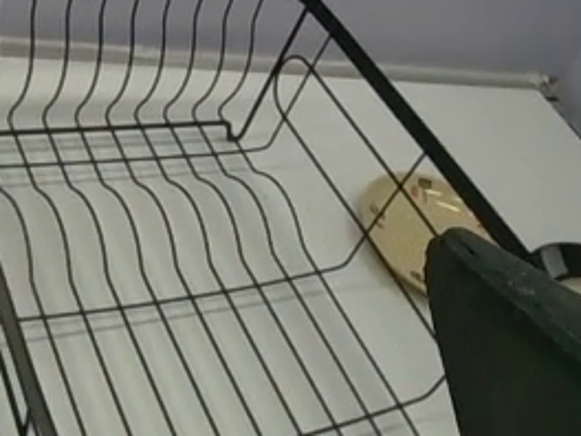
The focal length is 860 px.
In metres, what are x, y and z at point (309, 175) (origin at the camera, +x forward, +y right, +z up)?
(0.760, 0.015, 0.039)

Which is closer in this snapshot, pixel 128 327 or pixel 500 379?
pixel 500 379

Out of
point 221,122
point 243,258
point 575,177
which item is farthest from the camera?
point 575,177

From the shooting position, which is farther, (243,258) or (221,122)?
(221,122)

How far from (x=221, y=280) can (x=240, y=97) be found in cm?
23.3

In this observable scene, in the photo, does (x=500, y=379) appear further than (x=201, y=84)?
No

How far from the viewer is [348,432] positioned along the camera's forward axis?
0.579m

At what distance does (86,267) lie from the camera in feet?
1.938

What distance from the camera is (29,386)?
35.6 centimetres

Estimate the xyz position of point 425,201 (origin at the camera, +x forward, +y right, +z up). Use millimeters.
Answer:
(788, 120, 16)

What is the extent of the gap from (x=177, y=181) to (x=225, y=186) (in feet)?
0.137

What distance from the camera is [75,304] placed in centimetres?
56.6

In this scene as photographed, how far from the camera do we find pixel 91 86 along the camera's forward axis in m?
0.709

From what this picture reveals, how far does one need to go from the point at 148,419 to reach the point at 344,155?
0.352 meters

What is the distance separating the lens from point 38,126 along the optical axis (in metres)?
0.670

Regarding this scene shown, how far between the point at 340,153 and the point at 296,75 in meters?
0.112

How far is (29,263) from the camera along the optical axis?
1.876 ft

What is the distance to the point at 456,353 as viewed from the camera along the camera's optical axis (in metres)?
0.143

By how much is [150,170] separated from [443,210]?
10.71 inches

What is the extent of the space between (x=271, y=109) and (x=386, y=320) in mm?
245

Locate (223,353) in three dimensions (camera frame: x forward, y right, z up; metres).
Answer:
(0.585, -0.046, -0.090)

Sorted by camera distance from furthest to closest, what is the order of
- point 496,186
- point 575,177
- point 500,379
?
1. point 575,177
2. point 496,186
3. point 500,379

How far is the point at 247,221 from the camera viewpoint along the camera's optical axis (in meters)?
0.689
